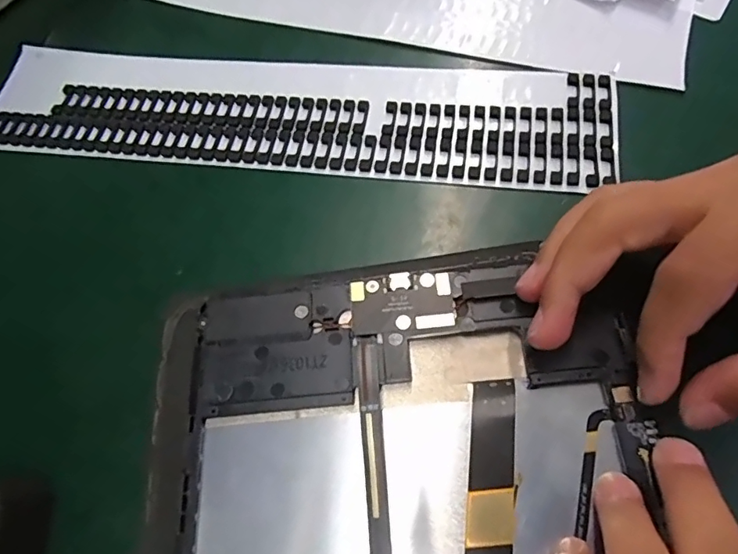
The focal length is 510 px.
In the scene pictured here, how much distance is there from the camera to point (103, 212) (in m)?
0.24

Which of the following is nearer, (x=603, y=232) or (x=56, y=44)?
(x=603, y=232)

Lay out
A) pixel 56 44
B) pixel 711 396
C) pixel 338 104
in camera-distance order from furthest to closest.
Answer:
1. pixel 56 44
2. pixel 338 104
3. pixel 711 396

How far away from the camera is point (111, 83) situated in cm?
27.4

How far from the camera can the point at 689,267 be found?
0.435 feet

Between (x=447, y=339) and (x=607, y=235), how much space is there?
0.06 m

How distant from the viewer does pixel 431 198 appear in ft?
0.72

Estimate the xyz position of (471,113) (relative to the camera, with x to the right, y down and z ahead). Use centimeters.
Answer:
(4.8, -7.6, 23.3)

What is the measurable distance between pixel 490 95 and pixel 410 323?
4.87 inches

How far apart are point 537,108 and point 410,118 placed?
0.190 ft

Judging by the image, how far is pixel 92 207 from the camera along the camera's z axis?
0.794 ft

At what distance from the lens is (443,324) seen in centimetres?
17.5

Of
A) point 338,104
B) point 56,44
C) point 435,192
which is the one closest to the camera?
point 435,192

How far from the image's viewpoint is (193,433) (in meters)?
0.17

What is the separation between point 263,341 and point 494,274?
8.6 cm

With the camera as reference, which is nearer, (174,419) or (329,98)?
(174,419)

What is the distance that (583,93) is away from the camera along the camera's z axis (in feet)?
0.74

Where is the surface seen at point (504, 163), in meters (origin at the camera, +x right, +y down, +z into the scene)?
(0.059, -0.049, 0.217)

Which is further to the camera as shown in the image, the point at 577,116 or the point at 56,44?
the point at 56,44

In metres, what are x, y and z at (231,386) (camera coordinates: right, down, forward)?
(-0.046, 0.037, 0.175)

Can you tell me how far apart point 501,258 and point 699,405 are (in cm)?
8.0

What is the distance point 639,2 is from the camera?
24.5 cm

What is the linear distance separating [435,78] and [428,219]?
3.06 inches
